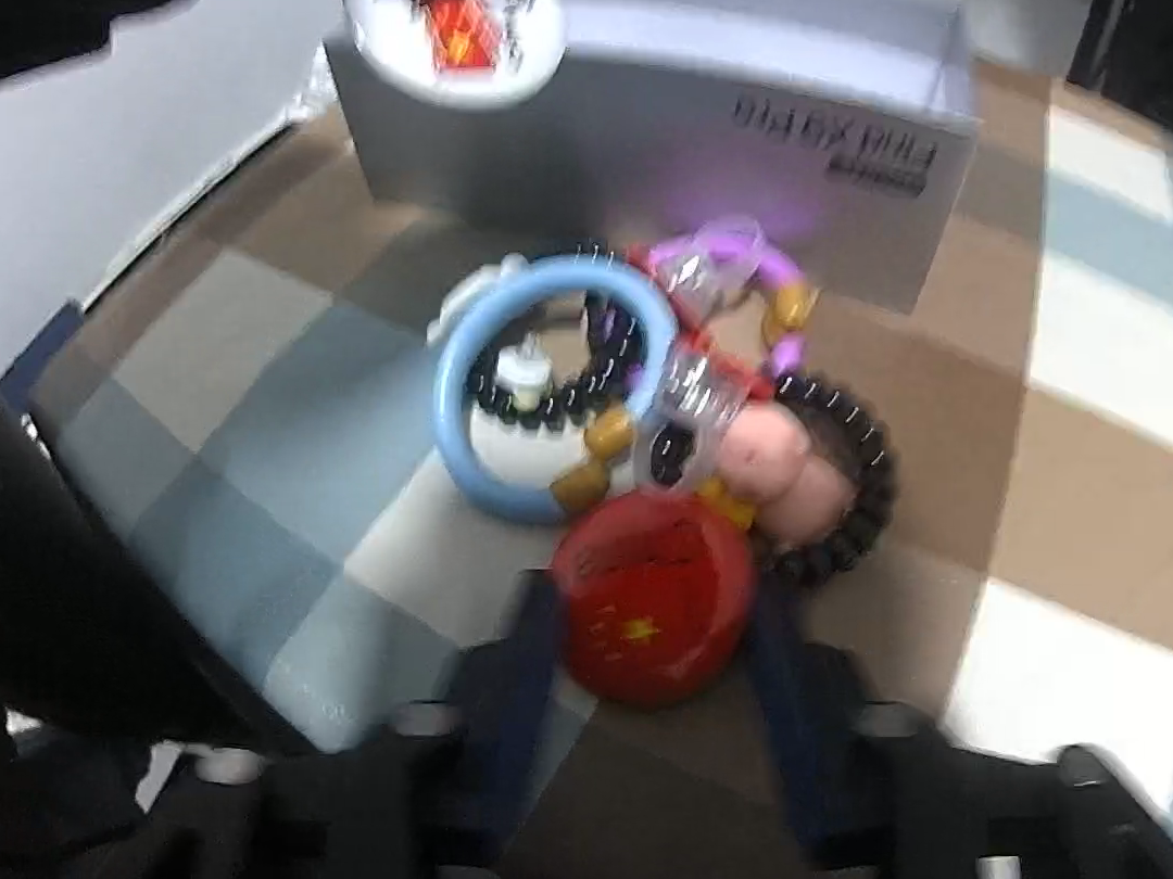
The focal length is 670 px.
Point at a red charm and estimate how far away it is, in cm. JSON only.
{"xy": [654, 573], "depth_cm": 12.2}
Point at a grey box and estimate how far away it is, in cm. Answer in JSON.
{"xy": [787, 92], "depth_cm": 13.6}
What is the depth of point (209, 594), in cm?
13.0
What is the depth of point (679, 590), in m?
0.119
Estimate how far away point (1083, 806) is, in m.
0.056
